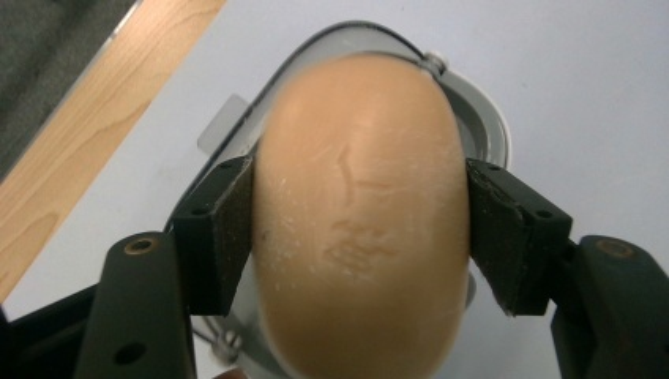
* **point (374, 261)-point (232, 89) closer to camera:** Point (374, 261)
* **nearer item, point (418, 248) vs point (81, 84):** Point (418, 248)
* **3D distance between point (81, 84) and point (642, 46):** 311 millimeters
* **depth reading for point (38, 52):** 939 millimeters
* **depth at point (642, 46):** 164 millimeters
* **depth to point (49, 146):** 208 millimeters
